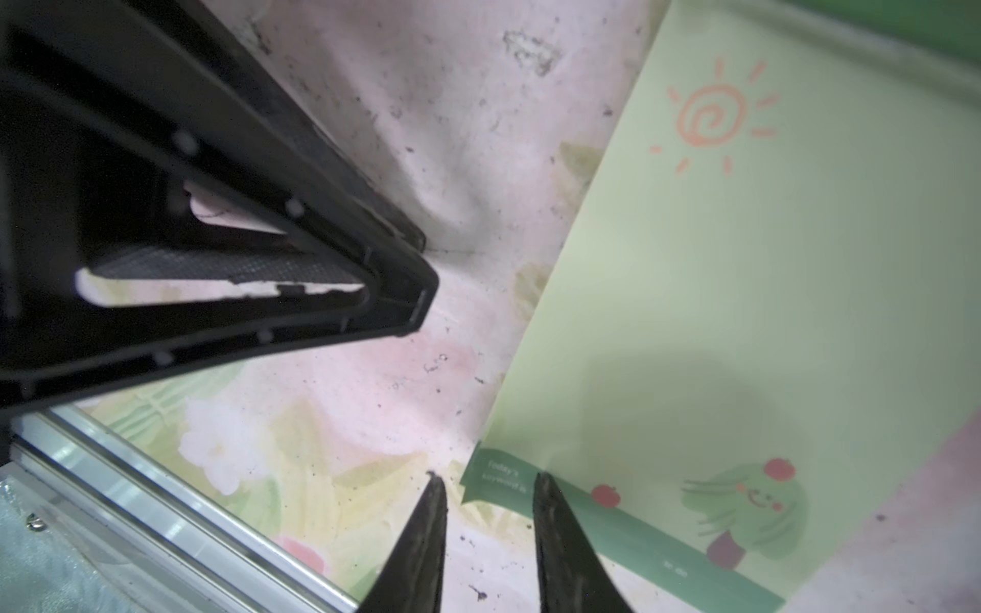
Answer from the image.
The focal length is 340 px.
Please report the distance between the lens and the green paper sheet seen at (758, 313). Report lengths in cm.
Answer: Approximately 7.7 centimeters.
